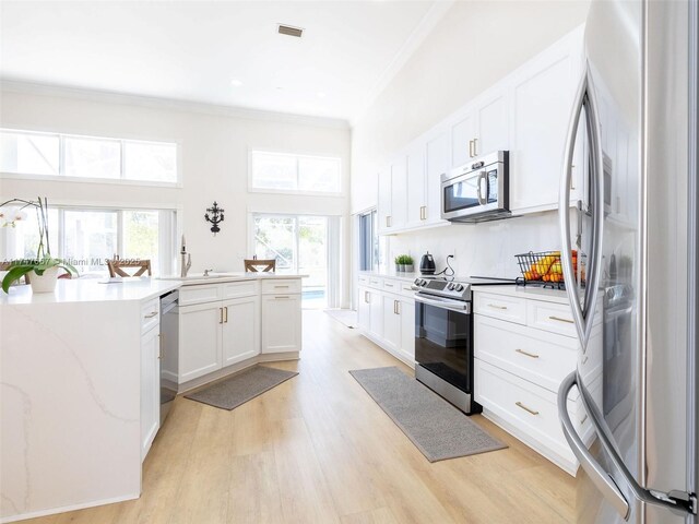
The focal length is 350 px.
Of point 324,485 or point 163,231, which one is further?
point 163,231

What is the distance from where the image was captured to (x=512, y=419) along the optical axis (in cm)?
209

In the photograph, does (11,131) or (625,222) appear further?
(11,131)

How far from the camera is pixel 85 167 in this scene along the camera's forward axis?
5.82 metres

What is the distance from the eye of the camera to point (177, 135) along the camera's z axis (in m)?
6.21

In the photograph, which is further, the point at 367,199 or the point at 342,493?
the point at 367,199

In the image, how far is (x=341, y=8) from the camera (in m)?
3.82

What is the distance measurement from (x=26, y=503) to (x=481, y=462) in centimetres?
215

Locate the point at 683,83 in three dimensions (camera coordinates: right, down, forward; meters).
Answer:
(0.43, -0.23, 0.45)

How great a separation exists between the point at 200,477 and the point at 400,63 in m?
5.09

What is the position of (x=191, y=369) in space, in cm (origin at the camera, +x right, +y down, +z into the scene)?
(-128, 87, 283)

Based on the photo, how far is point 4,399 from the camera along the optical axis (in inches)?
58.4

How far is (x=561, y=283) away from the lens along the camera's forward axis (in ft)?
6.68

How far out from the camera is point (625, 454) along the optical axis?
57cm

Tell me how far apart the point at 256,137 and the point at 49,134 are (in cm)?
324

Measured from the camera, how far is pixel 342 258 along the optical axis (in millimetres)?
7168

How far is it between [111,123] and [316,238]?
158 inches

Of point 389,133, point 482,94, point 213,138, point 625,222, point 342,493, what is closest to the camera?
point 625,222

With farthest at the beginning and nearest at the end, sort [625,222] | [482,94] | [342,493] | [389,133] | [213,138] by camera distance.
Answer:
[213,138] > [389,133] > [482,94] > [342,493] > [625,222]

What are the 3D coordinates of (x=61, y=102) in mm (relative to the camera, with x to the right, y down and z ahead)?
(-4668, -2595, 5680)

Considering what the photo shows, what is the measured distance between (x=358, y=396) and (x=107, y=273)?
5.10 meters

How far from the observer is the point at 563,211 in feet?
2.90

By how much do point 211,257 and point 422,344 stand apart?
181 inches
